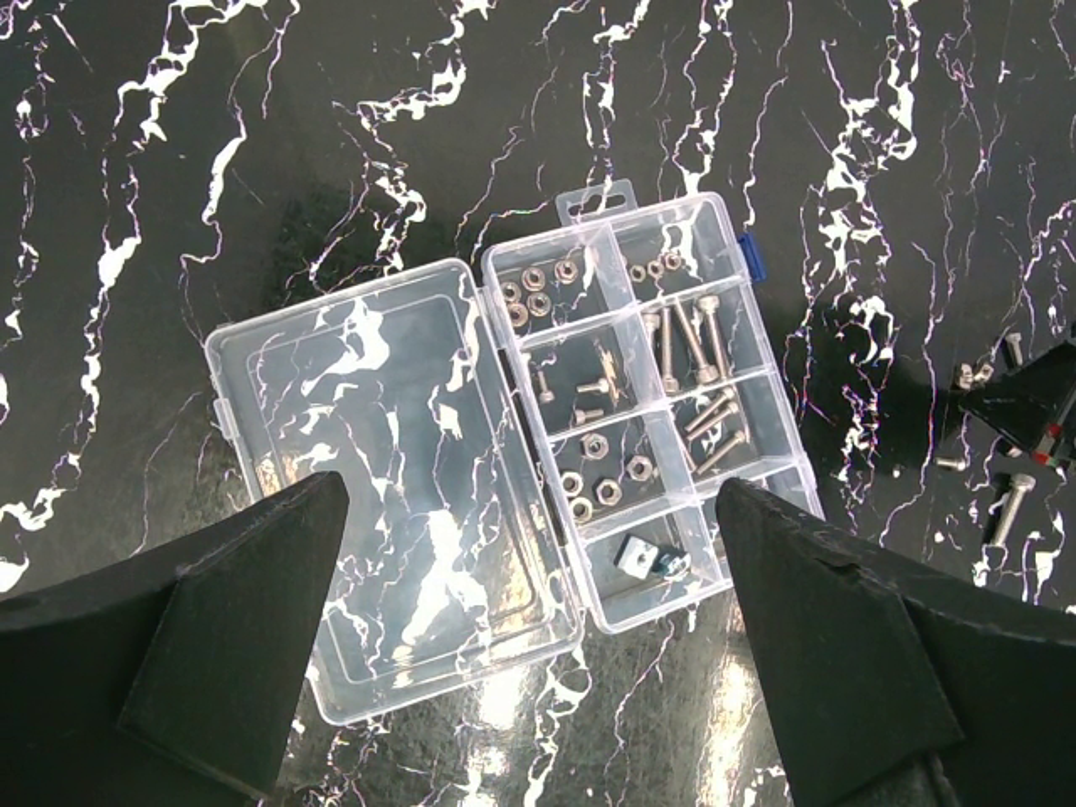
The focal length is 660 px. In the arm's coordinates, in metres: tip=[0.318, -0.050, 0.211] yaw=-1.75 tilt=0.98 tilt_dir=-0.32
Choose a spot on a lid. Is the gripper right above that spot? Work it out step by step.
Lid: pixel (372, 382)
Where the gripper would land: (457, 481)
Offset right in the picture ≈ -0.046 m
Offset up in the picture ≈ 0.051 m
Picture right, in the arm's axes = (cos(yaw), sin(yaw)) = (cos(-1.75), sin(-1.75)) = (-0.178, -0.984)
Picture up, in the arm's axes = (-sin(yaw), cos(yaw)) = (0.984, -0.178)
Move = offset right * picture right + offset up * picture up = -0.046 * (-0.178, -0.984) + 0.051 * (0.984, -0.178) = (0.058, 0.036) m
Target = tip + move = (0.318, -0.050) + (0.058, 0.036) = (0.376, -0.014) m
Length of the move = sqrt(0.058^2 + 0.036^2) = 0.068 m
Lined up (within 0.02 m)? 0.068 >= 0.02, so no
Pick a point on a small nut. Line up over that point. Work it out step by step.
Small nut: pixel (596, 446)
Where the gripper would land: (457, 481)
Offset right in the picture ≈ 0.074 m
Offset up in the picture ≈ 0.019 m
Picture right, in the arm's axes = (cos(yaw), sin(yaw)) = (cos(-1.75), sin(-1.75)) = (-0.178, -0.984)
Picture up, in the arm's axes = (-sin(yaw), cos(yaw)) = (0.984, -0.178)
Move = offset right * picture right + offset up * picture up = 0.074 * (-0.178, -0.984) + 0.019 * (0.984, -0.178) = (0.006, -0.076) m
Target = tip + move = (0.318, -0.050) + (0.006, -0.076) = (0.324, -0.126) m
Length of the move = sqrt(0.006^2 + (-0.076)^2) = 0.076 m
Lined up to begin with (within 0.02 m)? 0.076 >= 0.02, so no
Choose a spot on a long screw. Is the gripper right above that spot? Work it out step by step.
Long screw: pixel (1021, 486)
Where the gripper would land: (457, 481)
Offset right in the picture ≈ 0.352 m
Offset up in the picture ≈ 0.000 m
Picture right, in the arm's axes = (cos(yaw), sin(yaw)) = (cos(-1.75), sin(-1.75)) = (-0.178, -0.984)
Picture up, in the arm's axes = (-sin(yaw), cos(yaw)) = (0.984, -0.178)
Move = offset right * picture right + offset up * picture up = 0.352 * (-0.178, -0.984) + 0.000 * (0.984, -0.178) = (-0.063, -0.346) m
Target = tip + move = (0.318, -0.050) + (-0.063, -0.346) = (0.255, -0.396) m
Length of the move = sqrt((-0.063)^2 + (-0.346)^2) = 0.352 m
Lined up (within 0.02 m)? 0.352 >= 0.02, so no
